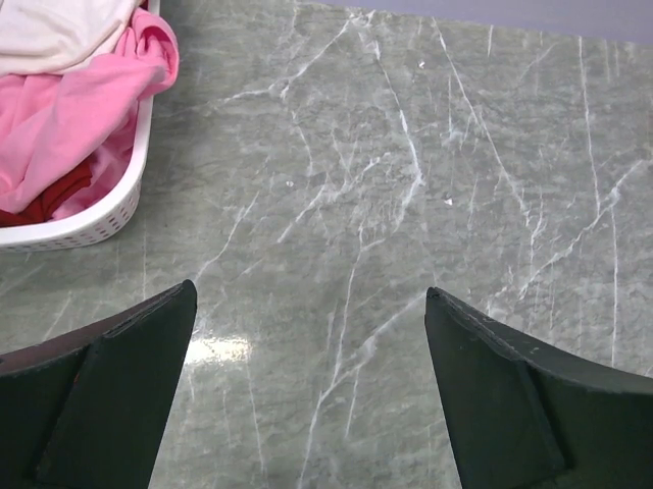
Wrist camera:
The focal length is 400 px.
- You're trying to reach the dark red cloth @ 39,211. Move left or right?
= left
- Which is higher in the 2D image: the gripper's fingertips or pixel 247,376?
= the gripper's fingertips
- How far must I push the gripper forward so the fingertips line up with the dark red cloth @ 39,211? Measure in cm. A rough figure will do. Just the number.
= 12
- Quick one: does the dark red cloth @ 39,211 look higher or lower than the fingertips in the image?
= higher
